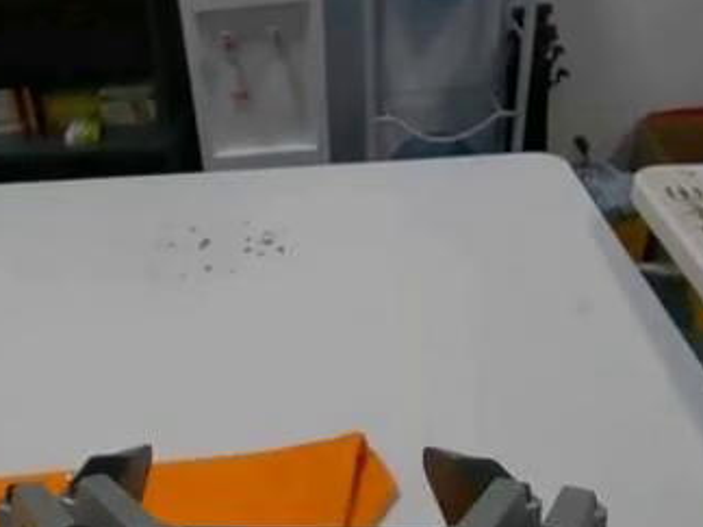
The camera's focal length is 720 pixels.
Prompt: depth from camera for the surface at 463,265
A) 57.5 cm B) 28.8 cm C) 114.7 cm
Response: A

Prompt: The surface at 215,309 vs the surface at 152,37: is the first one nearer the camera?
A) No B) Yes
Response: B

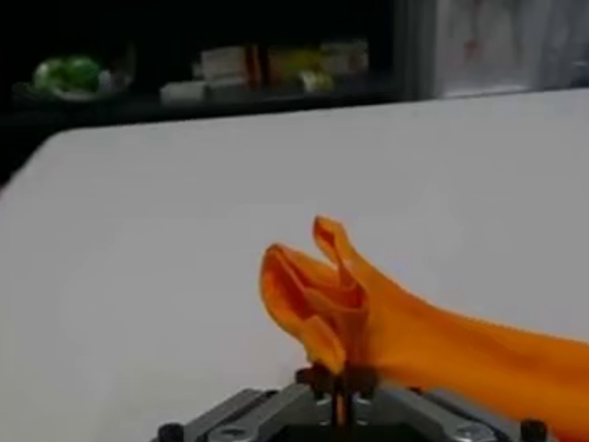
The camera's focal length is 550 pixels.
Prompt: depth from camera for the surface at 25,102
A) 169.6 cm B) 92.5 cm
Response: A

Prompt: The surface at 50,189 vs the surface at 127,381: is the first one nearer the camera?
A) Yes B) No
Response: B

